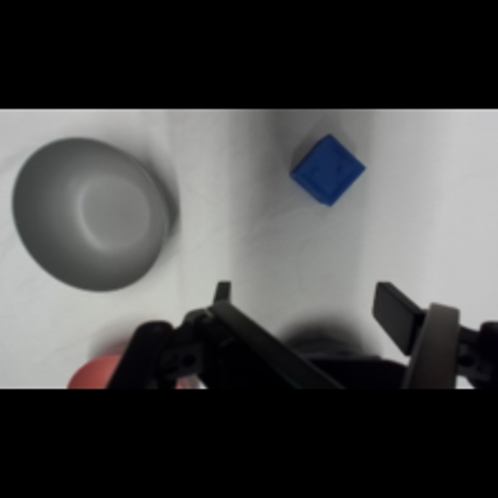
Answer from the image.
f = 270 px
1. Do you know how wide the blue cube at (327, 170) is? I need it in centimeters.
About 5.9 cm.
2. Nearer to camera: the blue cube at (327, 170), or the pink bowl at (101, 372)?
The blue cube.
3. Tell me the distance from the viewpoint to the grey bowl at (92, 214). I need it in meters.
About 0.357 m.
